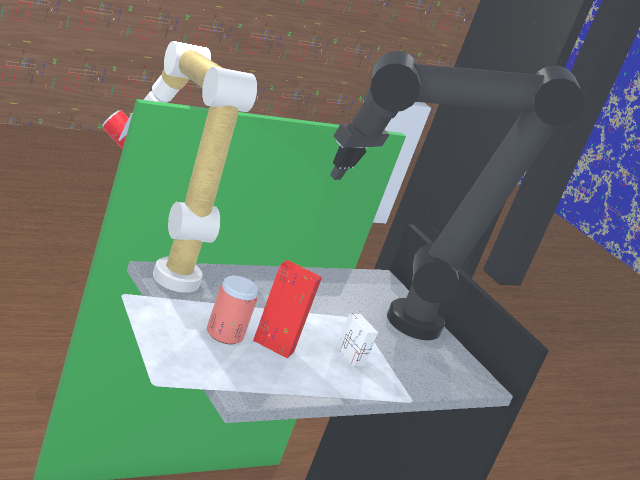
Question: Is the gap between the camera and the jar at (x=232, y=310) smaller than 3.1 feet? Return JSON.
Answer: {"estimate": false}

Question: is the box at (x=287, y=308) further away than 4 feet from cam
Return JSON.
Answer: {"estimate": true}

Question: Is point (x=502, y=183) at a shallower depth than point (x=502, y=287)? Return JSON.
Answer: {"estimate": true}

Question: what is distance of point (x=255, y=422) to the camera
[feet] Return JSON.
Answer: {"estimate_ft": 10.1}

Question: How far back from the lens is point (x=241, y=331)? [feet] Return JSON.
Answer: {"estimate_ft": 7.2}

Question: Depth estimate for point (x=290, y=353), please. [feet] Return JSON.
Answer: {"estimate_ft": 7.3}

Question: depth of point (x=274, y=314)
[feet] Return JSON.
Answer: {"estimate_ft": 7.3}

